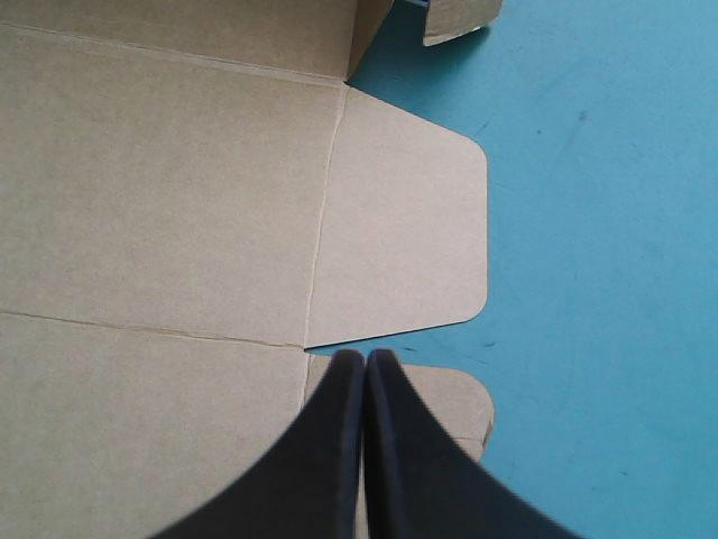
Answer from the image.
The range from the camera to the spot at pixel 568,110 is 38 cm.
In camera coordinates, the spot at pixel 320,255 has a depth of 31 cm.
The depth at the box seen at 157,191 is 31 cm.
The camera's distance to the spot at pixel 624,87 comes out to 40 cm.
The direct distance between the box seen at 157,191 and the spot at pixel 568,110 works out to 27 cm.
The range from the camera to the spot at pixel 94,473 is 25 cm.
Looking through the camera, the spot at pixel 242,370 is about 28 cm away.
